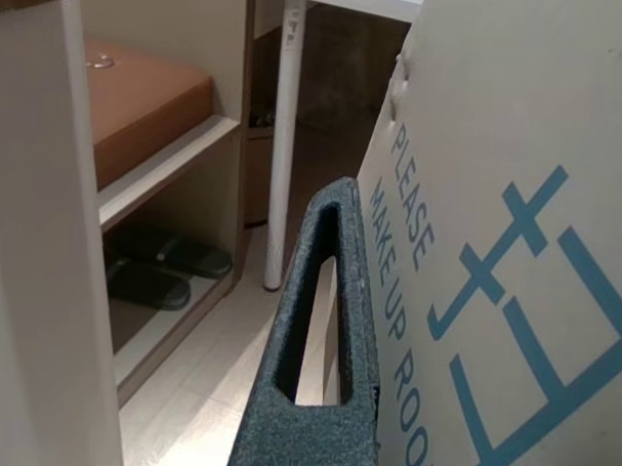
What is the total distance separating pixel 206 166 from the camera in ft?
4.656

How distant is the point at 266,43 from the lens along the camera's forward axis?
4.414 ft

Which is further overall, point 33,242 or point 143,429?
point 143,429

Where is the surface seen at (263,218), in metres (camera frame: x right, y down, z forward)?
(-0.120, -0.036, 1.689)

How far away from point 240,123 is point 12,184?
83.2 centimetres

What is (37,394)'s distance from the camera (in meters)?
0.643

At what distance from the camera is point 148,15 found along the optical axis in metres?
1.291

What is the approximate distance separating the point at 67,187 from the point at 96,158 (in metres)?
0.478

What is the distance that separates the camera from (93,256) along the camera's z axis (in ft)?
2.132

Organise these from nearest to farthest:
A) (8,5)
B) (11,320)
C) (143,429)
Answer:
(8,5), (11,320), (143,429)

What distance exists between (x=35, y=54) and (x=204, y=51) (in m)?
0.809

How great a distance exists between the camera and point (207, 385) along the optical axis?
4.360 ft

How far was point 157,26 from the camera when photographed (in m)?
1.294

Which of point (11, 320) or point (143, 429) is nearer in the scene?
point (11, 320)

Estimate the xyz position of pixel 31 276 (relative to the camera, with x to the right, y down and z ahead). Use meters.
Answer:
(-0.241, 0.037, 0.580)

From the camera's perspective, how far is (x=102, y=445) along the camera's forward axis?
2.565ft

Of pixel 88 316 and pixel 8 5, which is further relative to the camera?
pixel 88 316

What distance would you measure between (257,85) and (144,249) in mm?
441

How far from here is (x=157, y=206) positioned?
5.043ft

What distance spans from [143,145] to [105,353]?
505 millimetres

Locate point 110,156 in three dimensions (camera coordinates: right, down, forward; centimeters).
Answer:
(-31.7, -12.1, 106.1)

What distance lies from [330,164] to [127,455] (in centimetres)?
114.0

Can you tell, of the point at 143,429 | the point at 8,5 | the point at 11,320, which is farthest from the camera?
the point at 143,429
